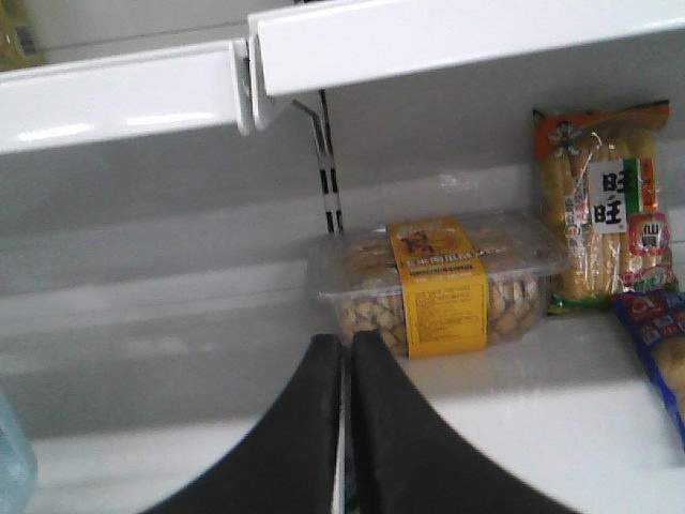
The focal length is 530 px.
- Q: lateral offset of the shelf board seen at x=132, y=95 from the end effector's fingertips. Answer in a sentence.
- The sideways correction needed to align the end effector with the shelf board seen at x=132, y=95 is 8.5 centimeters to the left.
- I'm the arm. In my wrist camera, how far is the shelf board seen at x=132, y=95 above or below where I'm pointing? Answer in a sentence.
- In the eye-in-hand camera, the up/down gap between the gripper's aim and the shelf board seen at x=132, y=95 is 4.8 centimeters up.
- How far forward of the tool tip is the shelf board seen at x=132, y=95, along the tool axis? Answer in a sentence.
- Looking down the gripper's axis, the fingertips are behind the shelf board seen at x=132, y=95 by 12.4 centimeters.
